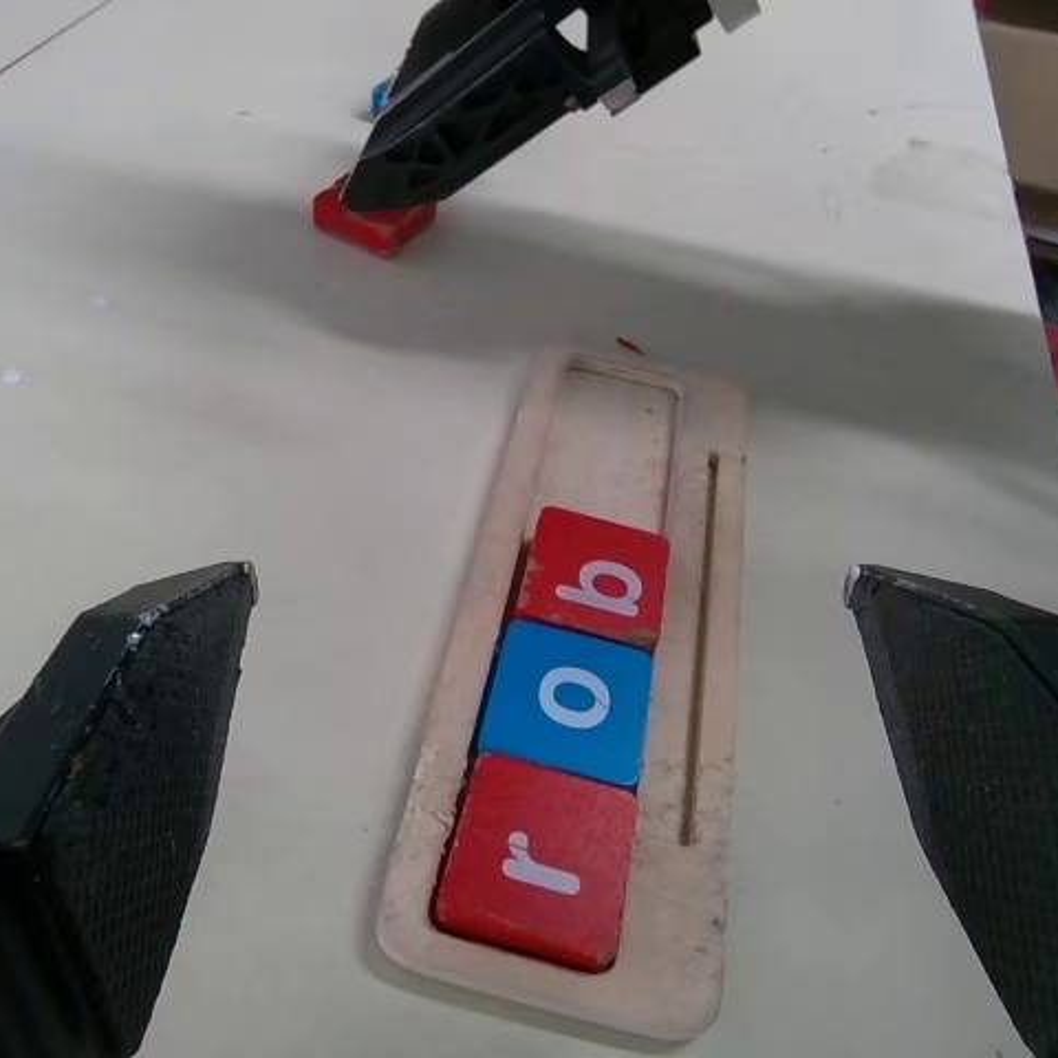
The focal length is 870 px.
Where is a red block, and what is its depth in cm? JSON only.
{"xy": [371, 217], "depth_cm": 26.6}
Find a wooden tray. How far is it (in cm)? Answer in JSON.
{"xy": [715, 728], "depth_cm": 16.6}
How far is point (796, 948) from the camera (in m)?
0.145
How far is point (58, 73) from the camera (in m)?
0.329
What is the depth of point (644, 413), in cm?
22.4
